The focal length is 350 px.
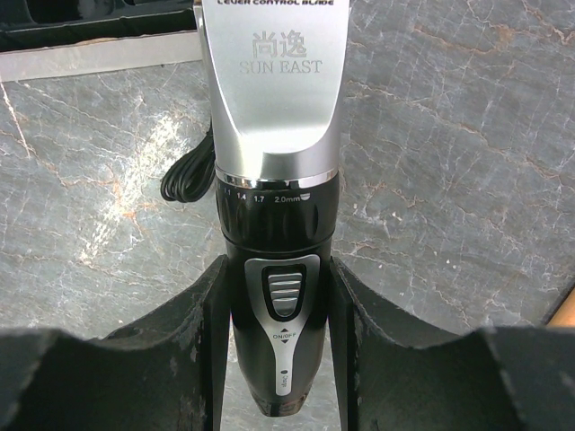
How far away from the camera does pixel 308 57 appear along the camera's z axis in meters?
0.09

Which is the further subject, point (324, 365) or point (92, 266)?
point (92, 266)

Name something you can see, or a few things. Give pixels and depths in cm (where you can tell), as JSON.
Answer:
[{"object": "coiled cord", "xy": [184, 180]}, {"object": "black-and-silver hair clipper", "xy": [273, 180], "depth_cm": 9.5}]

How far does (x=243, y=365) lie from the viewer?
0.10 m

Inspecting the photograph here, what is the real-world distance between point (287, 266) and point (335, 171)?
32 millimetres

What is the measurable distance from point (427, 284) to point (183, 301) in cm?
23.9

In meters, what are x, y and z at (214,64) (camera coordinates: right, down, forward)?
(-0.018, -0.038, 0.087)

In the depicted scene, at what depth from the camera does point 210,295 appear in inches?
3.98

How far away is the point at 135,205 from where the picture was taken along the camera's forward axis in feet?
0.86

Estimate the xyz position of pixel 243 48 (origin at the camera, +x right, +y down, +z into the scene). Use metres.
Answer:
(-0.010, -0.041, 0.086)

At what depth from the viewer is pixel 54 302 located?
27.1cm

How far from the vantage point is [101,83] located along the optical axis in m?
0.24

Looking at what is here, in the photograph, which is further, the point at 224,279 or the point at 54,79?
the point at 54,79

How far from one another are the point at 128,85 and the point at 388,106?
18.7 centimetres

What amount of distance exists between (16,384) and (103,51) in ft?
0.88

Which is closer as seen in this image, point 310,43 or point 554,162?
point 310,43

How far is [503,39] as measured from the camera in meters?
0.25

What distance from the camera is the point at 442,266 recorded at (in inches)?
11.10
